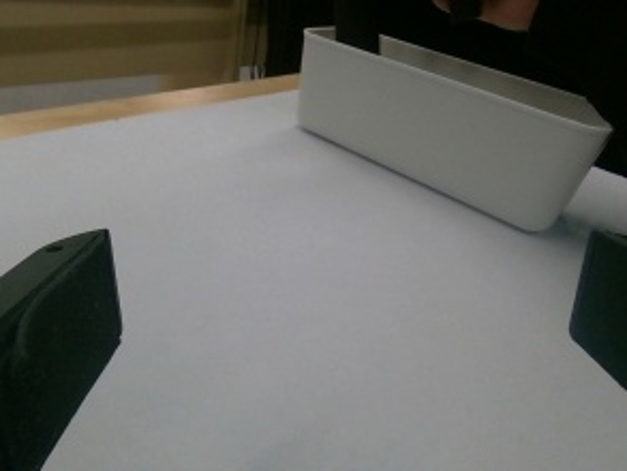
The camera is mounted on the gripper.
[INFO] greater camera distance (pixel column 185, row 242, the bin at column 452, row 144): The bin at column 452, row 144.
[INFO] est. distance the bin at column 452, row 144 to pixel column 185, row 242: 23.2 cm.
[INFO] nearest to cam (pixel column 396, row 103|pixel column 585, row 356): Pixel column 585, row 356.
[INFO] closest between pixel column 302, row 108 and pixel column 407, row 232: Pixel column 407, row 232.
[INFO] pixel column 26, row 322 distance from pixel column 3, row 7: 153.6 cm.
